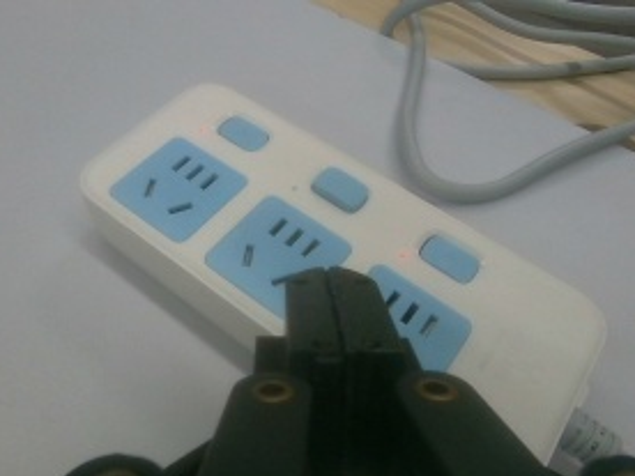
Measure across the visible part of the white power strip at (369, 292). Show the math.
Real size ≈ 16.4 cm
Edge pixels: (116, 145), (571, 410)
Size in the image = √((571 − 116)² + (410 − 145)²) = 527 px
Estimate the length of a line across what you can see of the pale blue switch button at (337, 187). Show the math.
Real size ≈ 1.9 cm
Edge pixels: (317, 175), (365, 204)
Size in the image = √((365 − 317)² + (204 − 175)²) = 56 px
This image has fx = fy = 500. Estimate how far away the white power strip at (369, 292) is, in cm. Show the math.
Depth = focal length × real size / size in the image = 500 × 16.4 / 527 = 15.6 cm
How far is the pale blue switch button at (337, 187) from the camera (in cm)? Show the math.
Depth = focal length × real size / size in the image = 500 × 1.9 / 56 = 17.0 cm
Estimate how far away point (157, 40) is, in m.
0.252
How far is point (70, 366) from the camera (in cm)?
16.4
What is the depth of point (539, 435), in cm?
13.0
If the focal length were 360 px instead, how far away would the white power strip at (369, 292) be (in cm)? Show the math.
Depth = focal length × real size / size in the image = 360 × 16.4 / 527 = 11.2 cm
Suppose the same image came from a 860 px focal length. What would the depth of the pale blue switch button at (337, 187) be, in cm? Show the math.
Depth = focal length × real size / size in the image = 860 × 1.9 / 56 = 29.2 cm
